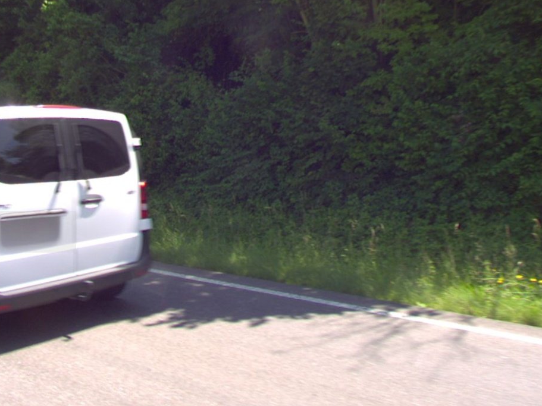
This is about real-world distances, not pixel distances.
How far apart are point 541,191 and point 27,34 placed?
1777cm

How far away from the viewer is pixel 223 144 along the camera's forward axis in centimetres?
357

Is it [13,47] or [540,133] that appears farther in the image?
[13,47]

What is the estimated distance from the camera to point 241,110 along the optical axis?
1268cm

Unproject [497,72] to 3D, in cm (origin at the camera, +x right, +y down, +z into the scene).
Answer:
(342, -195, 929)

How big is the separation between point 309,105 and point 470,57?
11.4 ft

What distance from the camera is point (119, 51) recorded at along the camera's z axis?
48.3 feet

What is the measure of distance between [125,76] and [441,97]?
10727mm

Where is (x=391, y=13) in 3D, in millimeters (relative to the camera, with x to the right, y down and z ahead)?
(2009, -3116, 10007)

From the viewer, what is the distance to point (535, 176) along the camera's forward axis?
32.8 feet

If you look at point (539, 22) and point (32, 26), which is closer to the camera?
point (539, 22)

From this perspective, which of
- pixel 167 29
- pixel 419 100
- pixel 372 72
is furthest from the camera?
pixel 167 29

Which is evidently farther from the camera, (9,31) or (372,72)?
(9,31)

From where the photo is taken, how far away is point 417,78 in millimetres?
10110

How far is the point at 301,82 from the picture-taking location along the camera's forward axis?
11636 millimetres

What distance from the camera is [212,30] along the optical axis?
16.0 meters

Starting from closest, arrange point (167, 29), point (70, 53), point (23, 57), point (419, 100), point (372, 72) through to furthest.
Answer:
point (419, 100), point (372, 72), point (167, 29), point (70, 53), point (23, 57)

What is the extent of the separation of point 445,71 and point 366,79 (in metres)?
2.12

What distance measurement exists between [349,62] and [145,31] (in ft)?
32.4

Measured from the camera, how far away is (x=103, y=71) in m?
16.1

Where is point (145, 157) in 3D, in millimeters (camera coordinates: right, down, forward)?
(-669, -234, 3093)

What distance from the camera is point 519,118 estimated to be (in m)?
9.17

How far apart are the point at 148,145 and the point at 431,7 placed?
831 cm
